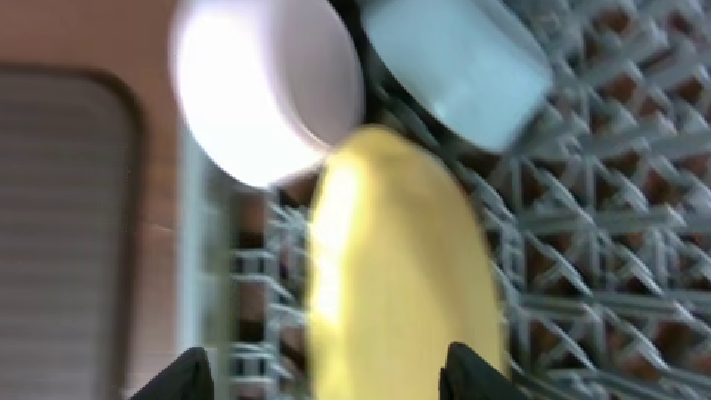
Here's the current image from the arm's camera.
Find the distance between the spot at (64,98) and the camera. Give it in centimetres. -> Around 33.0 centimetres.
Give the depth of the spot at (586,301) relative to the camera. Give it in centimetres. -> Around 35.4 centimetres.
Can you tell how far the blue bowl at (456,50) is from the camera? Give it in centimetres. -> Around 28.8 centimetres.
